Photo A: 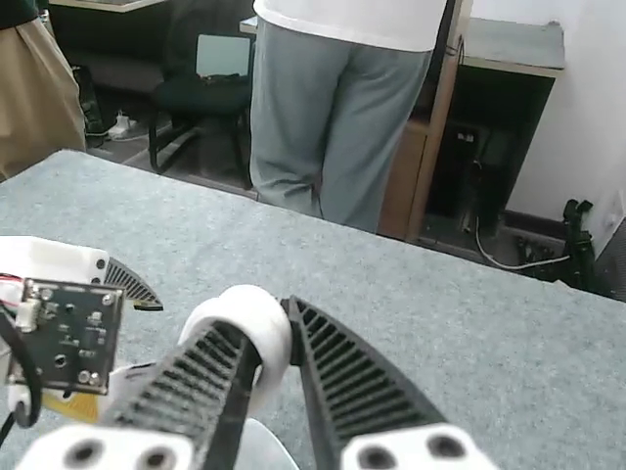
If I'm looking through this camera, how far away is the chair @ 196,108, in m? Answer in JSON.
{"estimate_m": 1.64}

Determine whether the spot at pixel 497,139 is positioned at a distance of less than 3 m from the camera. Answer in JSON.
{"estimate": true}

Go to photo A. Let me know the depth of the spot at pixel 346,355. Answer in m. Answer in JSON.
{"estimate_m": 0.10}

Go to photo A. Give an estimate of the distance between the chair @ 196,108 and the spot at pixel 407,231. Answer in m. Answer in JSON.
{"estimate_m": 0.89}

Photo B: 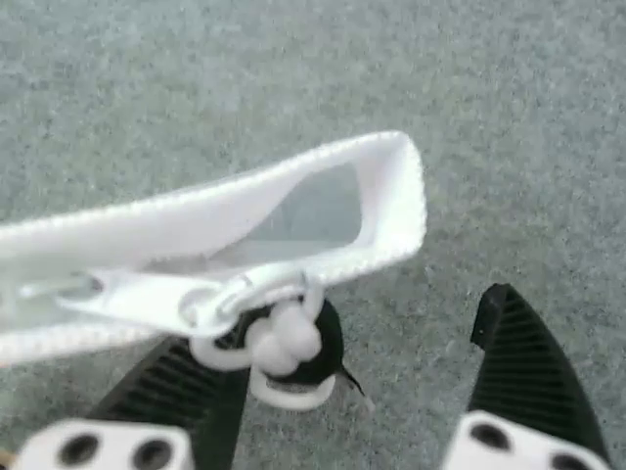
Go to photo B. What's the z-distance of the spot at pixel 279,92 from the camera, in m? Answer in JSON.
{"estimate_m": 0.29}

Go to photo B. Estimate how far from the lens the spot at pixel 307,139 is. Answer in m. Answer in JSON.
{"estimate_m": 0.28}

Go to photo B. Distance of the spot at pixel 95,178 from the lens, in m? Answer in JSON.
{"estimate_m": 0.28}

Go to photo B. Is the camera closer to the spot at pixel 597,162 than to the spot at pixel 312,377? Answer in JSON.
{"estimate": false}

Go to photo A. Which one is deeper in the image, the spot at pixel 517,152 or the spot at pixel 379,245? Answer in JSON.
{"estimate": "spot at pixel 517,152"}

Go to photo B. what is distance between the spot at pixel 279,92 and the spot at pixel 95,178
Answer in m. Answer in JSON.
{"estimate_m": 0.13}

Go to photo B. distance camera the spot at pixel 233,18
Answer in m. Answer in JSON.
{"estimate_m": 0.30}

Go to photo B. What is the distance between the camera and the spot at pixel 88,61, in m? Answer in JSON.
{"estimate_m": 0.30}

